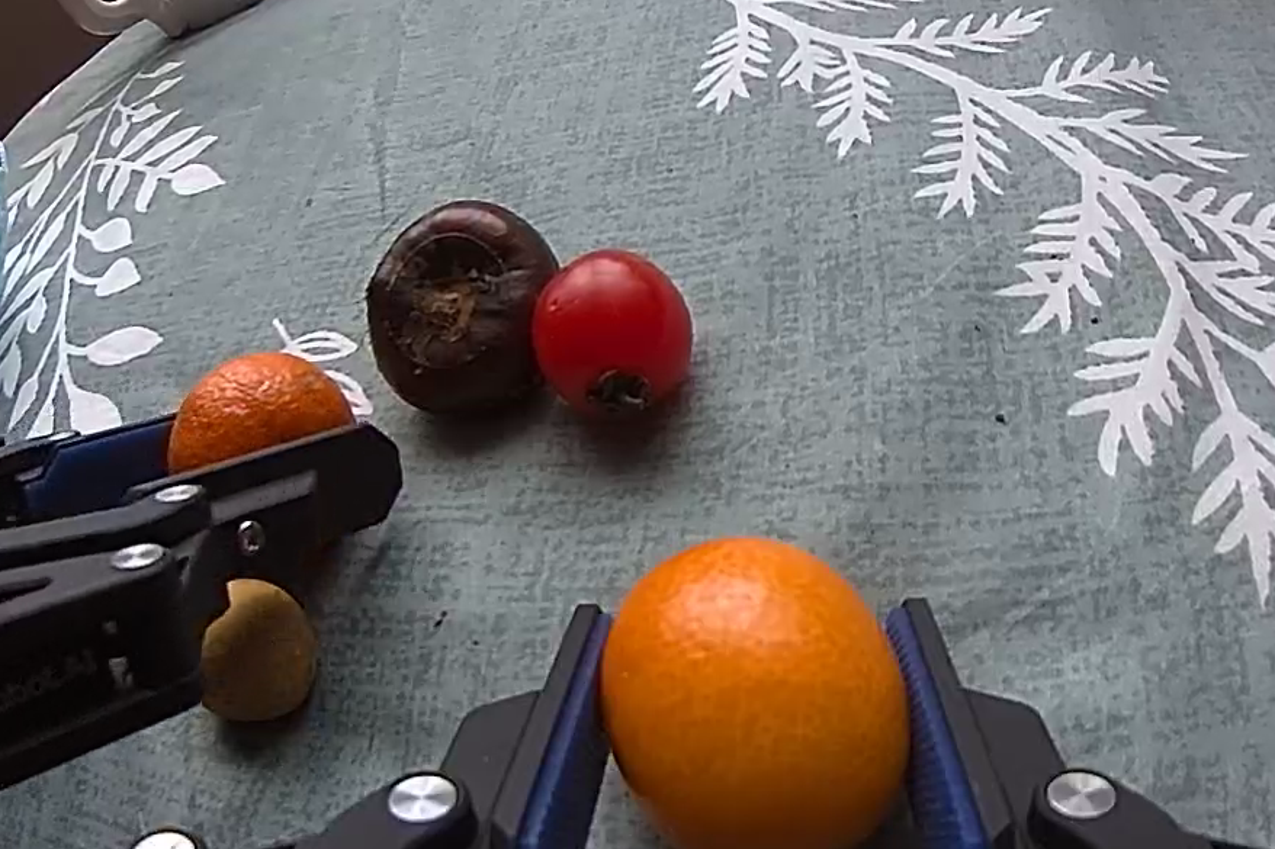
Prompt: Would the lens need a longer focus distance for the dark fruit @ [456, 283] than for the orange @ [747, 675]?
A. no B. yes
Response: B

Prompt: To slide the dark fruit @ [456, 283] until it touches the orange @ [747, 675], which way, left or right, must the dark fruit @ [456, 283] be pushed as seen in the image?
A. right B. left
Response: A

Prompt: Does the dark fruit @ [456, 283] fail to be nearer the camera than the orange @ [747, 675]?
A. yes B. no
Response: A

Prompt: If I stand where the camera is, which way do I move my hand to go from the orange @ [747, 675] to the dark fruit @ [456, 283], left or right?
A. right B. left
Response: B

